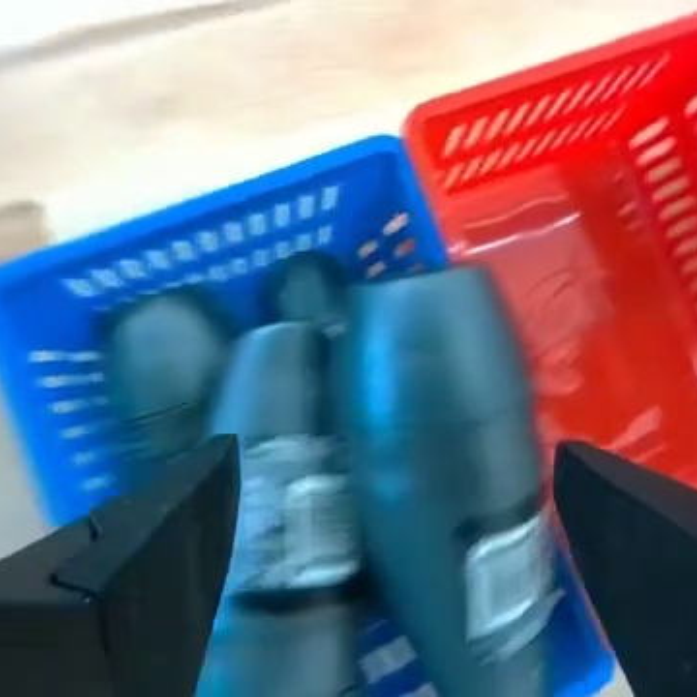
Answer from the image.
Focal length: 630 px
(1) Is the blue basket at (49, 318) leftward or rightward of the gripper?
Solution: Left.
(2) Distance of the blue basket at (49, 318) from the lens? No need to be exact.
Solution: About 0.16 m.
